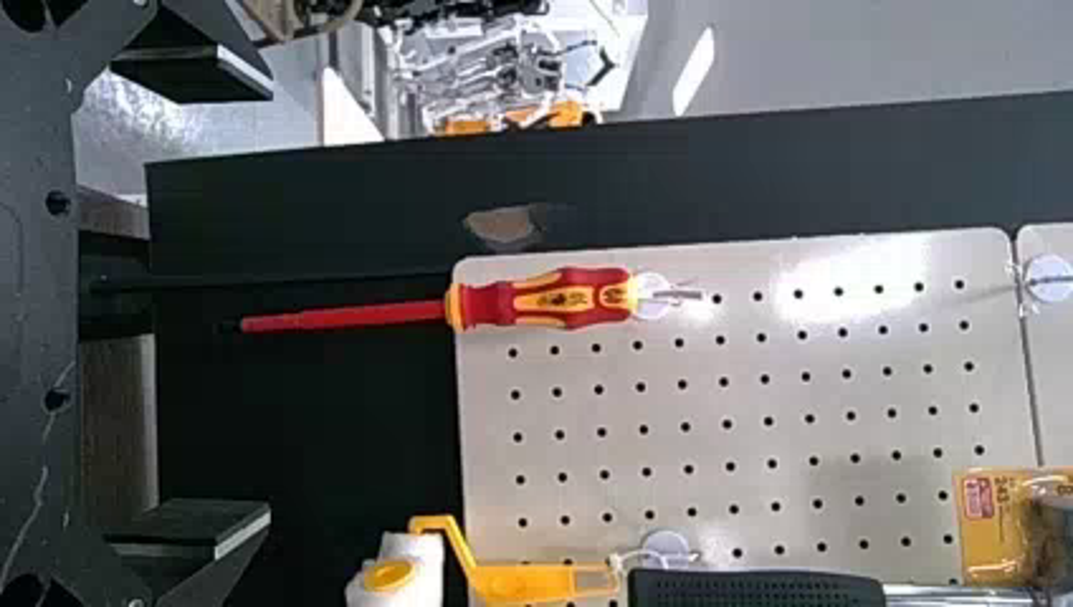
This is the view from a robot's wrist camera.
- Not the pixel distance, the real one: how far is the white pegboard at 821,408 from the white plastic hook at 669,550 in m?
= 0.147
